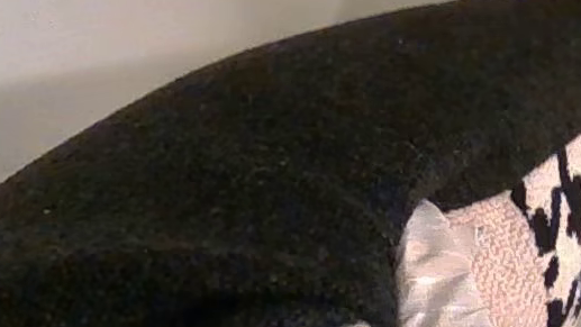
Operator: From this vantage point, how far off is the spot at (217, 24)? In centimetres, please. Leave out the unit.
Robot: 64.7
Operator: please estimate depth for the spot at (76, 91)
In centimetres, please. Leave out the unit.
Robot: 62.0
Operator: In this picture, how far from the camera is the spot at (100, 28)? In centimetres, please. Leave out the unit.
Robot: 58.7
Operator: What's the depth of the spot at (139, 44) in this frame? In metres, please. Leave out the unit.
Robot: 0.618
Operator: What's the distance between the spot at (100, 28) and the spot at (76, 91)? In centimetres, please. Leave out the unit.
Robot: 6.3
